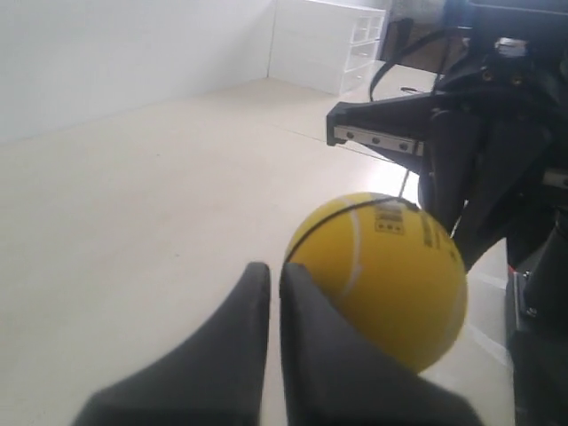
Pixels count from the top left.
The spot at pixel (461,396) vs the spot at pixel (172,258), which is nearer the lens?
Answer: The spot at pixel (461,396) and the spot at pixel (172,258) differ in depth, and the closer of them is the spot at pixel (461,396).
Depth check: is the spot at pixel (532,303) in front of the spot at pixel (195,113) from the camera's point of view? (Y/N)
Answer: Y
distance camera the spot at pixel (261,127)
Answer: Relative to the camera, the spot at pixel (261,127) sits at a depth of 89.2 centimeters.
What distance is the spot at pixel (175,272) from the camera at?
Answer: The range from the camera to the spot at pixel (175,272) is 45.2 centimeters.
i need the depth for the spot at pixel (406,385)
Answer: The spot at pixel (406,385) lies at roughly 6.1 centimeters from the camera.
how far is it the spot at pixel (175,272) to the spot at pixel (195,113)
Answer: The estimated distance from the spot at pixel (195,113) to the spot at pixel (175,272) is 52.7 centimeters.
